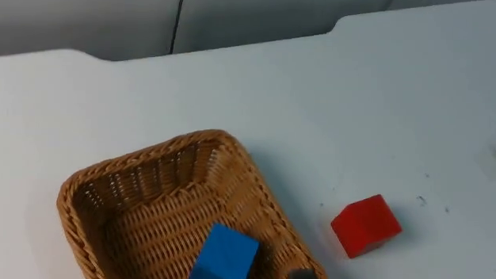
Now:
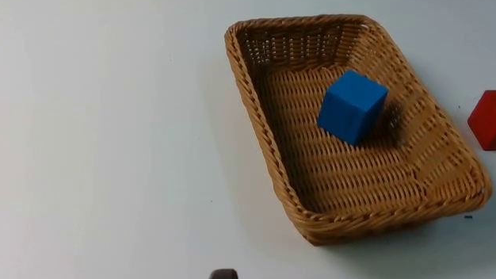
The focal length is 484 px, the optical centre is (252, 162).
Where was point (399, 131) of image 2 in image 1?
[272, 272]
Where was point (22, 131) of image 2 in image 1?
out of view
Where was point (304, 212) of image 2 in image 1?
out of view
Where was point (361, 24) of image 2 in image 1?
[218, 144]
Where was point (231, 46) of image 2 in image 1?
[69, 223]
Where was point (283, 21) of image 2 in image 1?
[128, 159]
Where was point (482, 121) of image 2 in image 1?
[346, 231]
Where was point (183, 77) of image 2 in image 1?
[9, 240]
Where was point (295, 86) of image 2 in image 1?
[153, 227]
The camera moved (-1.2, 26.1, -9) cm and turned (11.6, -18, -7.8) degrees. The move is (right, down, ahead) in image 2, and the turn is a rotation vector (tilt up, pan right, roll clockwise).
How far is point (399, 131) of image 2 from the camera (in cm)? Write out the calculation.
In image 1: (272, 272)
Lens distortion: small
Corrected for the turn = (272, 272) rotated by (-11.6, 18, 7.8) degrees = (414, 406)
Disparity in y = 406 - 131 = 275 px
Pixels from centre = 406 - 162 = 244 px
Depth = (focal length * move down - pixels from centre * move ahead) / disparity = (484 * 26.1 - 244 * (-9)) / 275 = (12632.4 - (-2196)) / 275 = 14828.4 / 275 = 53.9 cm
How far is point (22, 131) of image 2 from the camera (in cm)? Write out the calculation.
In image 1: out of view, so can't triangulate
Estimated depth: about 52.0 cm
